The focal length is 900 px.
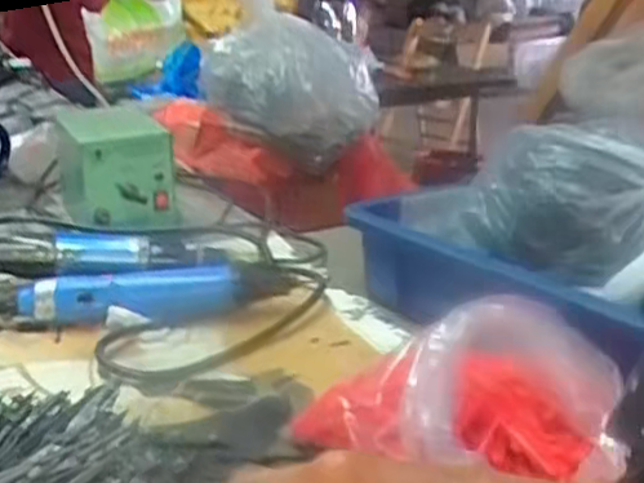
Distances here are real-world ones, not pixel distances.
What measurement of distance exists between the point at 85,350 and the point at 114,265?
11.9cm

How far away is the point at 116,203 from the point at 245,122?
0.916ft

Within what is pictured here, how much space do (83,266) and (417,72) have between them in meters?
1.909

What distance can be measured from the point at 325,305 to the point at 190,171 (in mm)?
356

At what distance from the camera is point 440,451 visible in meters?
0.433

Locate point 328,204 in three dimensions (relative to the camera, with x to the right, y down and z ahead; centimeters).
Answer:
(0.8, -4.5, 109.6)

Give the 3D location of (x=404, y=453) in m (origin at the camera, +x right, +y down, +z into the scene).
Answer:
(0.041, 0.105, 0.446)

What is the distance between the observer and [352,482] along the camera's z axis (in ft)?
0.989

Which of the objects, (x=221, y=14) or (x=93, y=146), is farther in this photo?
(x=221, y=14)

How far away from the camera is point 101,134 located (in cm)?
81.2

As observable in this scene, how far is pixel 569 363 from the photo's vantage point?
19.34 inches

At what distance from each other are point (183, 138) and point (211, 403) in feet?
1.642

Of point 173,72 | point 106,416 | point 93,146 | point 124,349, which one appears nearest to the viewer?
point 106,416

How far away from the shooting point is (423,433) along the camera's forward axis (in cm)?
43.3

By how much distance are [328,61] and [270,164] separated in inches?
5.39

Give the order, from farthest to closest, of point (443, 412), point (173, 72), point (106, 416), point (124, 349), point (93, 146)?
point (173, 72) → point (93, 146) → point (124, 349) → point (106, 416) → point (443, 412)

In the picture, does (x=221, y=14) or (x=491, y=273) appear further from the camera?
(x=221, y=14)

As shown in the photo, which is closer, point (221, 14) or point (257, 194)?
point (257, 194)

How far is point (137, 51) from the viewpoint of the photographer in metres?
1.191

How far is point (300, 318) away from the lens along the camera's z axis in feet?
2.257

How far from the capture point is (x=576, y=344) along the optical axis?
19.65 inches

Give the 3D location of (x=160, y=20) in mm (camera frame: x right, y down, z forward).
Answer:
(-224, -308, 1241)

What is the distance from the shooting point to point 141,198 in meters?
0.832
